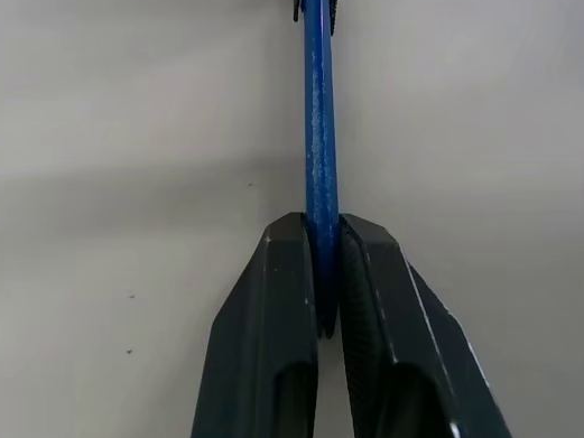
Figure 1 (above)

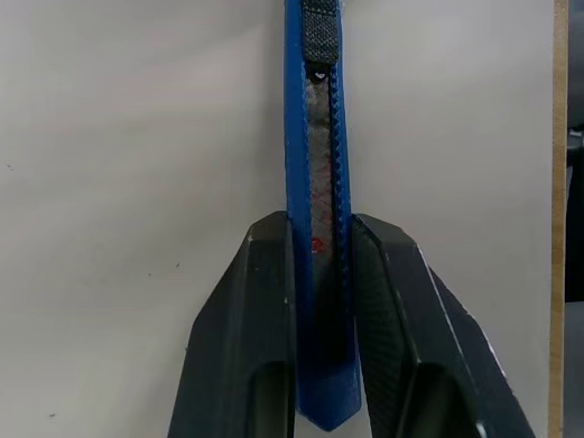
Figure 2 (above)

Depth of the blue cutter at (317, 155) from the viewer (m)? 0.098 meters.
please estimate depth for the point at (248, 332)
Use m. 0.062 meters.
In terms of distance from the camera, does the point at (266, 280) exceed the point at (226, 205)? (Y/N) N.
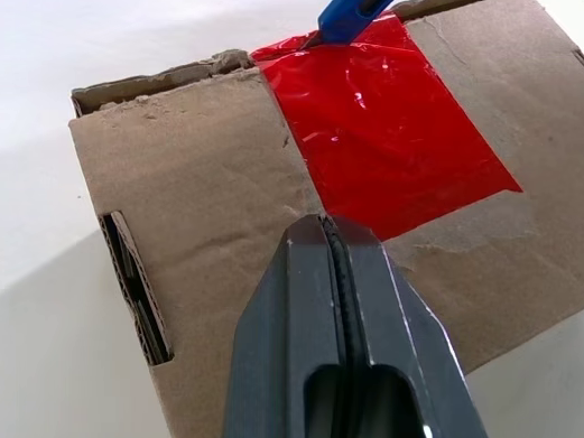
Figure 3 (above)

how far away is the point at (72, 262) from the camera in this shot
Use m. 0.148 meters.
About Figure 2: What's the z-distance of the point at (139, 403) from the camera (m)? 0.088 meters.
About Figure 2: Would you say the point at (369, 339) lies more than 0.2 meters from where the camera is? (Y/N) N.
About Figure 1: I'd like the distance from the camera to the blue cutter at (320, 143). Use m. 0.095 meters.
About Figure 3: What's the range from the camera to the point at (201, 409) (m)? 0.088 meters.
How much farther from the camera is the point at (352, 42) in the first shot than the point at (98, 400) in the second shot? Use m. 0.025 meters.
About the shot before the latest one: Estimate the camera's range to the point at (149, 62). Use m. 0.107 meters.
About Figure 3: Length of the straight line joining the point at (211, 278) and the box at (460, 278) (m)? 0.059 meters.
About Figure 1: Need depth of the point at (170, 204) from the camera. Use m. 0.103 meters.
